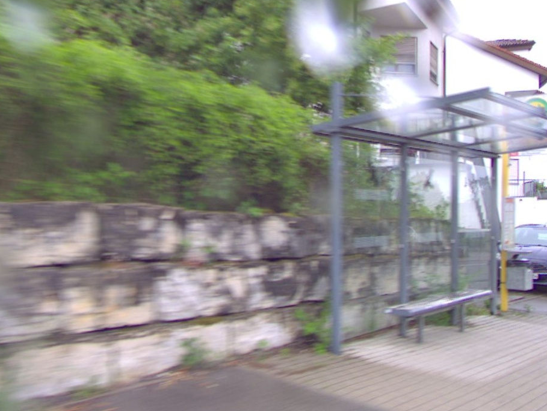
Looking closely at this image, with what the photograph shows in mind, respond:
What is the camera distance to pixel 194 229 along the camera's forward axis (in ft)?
18.4

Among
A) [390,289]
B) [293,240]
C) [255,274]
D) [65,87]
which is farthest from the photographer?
[390,289]

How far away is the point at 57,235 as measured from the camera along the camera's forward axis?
14.4 feet

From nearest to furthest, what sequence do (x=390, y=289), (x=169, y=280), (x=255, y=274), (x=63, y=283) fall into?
(x=63, y=283) → (x=169, y=280) → (x=255, y=274) → (x=390, y=289)

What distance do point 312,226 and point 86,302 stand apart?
3.25 metres

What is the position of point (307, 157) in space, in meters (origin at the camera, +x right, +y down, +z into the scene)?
(0.40, -0.56, 7.62)

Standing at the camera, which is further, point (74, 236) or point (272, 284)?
point (272, 284)

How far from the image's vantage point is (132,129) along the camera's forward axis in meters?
5.58

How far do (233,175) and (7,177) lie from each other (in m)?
2.76

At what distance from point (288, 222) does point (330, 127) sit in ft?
3.68

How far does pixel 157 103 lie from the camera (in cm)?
573

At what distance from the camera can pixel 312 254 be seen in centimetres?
697

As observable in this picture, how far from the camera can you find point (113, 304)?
465cm

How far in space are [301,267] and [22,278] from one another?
11.1ft

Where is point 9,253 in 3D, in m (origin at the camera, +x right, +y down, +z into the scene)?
(-1.92, 0.33, 4.10)

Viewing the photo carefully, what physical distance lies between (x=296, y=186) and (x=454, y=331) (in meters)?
2.62

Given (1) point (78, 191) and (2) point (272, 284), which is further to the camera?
(2) point (272, 284)

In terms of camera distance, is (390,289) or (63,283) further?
(390,289)

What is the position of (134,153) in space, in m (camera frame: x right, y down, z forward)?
(-1.36, -0.49, 5.77)

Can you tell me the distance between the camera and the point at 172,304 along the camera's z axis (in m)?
5.15

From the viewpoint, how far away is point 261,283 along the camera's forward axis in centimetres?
614

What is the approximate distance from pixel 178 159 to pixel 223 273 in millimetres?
1215

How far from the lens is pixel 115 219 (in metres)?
4.87
